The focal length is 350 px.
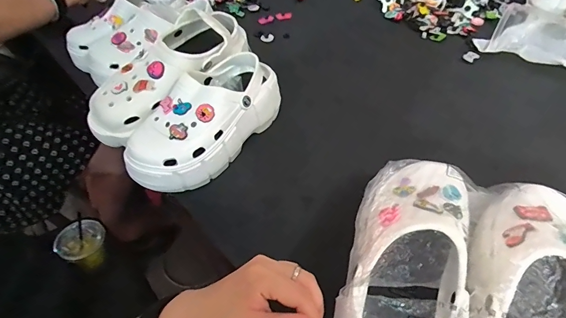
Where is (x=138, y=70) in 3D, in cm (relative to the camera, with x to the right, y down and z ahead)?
(-20.7, -12.7, 51.2)

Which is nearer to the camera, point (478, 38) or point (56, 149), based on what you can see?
point (478, 38)

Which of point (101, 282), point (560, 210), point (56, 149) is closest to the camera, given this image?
point (560, 210)

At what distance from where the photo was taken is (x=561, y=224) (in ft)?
1.08

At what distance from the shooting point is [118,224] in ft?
3.87

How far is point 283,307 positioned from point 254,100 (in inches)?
11.92

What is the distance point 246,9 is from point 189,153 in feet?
1.62

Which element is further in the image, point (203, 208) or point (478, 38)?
point (203, 208)

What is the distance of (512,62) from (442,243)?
49.7 cm

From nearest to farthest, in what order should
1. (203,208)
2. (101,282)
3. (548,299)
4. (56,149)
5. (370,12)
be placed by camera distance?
(548,299), (101,282), (370,12), (56,149), (203,208)

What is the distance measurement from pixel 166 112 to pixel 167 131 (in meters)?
0.03

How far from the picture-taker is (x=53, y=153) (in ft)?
3.03

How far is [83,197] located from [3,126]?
0.893 feet

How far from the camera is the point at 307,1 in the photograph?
2.721 ft

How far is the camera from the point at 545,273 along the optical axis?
0.862 ft

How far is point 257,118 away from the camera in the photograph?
20.62 inches

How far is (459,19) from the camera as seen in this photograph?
73.6 cm

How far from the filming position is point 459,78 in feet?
2.00

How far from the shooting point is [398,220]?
0.32 m

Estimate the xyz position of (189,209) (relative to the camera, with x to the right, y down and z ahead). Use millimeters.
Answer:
(-315, 173, 1189)

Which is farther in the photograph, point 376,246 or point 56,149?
point 56,149

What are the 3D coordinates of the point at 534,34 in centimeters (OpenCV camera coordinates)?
(43.2, -21.5, 61.0)
